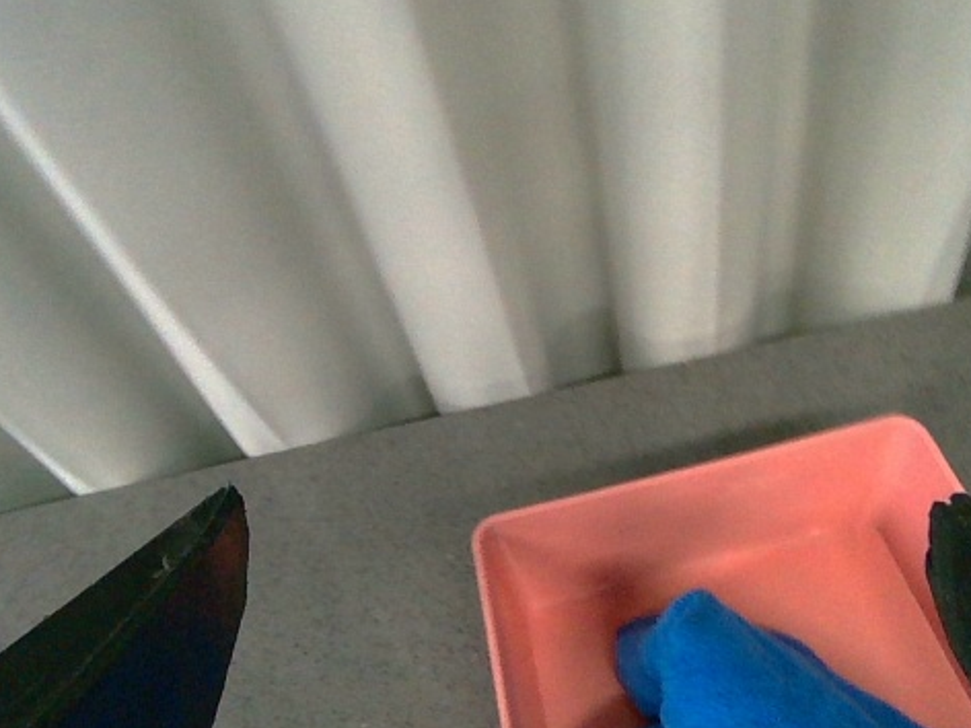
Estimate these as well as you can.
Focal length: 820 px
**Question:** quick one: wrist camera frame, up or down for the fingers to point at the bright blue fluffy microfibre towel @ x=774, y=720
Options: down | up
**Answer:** down

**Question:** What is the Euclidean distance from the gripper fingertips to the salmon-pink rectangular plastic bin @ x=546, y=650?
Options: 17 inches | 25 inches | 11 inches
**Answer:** 17 inches

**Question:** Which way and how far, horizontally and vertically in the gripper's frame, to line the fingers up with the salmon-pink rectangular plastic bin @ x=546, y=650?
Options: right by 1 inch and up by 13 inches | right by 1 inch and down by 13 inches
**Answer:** right by 1 inch and down by 13 inches

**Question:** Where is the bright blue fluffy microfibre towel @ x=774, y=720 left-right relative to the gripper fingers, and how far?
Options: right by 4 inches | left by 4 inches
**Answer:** right by 4 inches

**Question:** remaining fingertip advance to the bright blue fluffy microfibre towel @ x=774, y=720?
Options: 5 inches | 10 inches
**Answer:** 5 inches

